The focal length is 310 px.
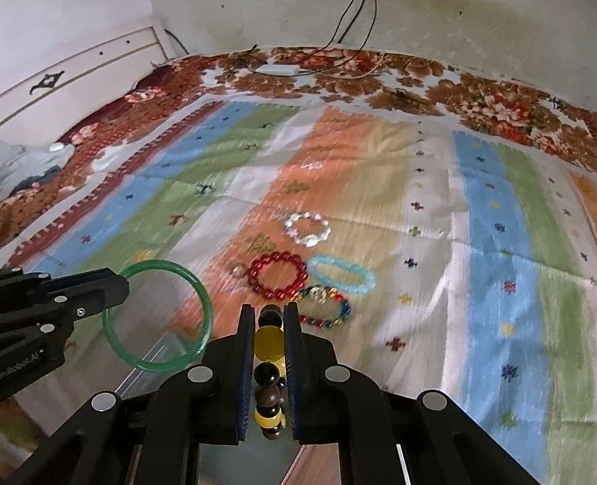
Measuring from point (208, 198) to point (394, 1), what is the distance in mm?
907

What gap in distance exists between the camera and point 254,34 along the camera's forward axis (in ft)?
3.311

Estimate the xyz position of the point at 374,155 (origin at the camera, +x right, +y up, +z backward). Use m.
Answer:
(0.145, 0.163, -0.564)

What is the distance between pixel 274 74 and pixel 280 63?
0.089 metres

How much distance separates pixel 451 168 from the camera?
52.8 cm

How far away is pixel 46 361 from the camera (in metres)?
0.089

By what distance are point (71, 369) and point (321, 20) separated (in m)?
1.176

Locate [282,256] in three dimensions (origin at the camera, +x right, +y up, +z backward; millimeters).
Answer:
(-19, -17, -383)

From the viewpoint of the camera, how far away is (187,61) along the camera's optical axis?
1.019 meters

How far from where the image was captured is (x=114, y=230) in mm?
432

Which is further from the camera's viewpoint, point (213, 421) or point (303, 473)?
point (303, 473)

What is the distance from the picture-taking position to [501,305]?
318 millimetres

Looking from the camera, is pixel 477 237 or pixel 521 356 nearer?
pixel 521 356

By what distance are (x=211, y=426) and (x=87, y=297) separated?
0.389 ft

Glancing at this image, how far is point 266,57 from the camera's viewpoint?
996 mm

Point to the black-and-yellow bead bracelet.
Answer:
[269, 343]

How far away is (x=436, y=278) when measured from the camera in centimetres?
35.1

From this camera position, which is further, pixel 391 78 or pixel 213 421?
pixel 391 78
